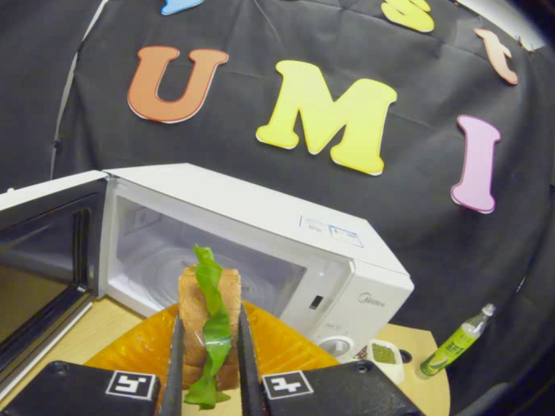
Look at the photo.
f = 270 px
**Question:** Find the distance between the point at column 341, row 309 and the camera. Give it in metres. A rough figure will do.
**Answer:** around 0.26m

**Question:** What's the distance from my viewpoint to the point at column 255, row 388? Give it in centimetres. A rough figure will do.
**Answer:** around 7cm

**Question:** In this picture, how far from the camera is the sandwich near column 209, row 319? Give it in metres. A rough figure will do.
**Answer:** around 0.11m

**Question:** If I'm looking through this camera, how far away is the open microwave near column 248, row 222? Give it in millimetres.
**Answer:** around 278mm

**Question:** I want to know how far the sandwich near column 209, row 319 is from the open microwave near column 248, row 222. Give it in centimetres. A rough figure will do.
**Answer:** around 17cm

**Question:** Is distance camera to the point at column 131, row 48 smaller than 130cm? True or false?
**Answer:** true

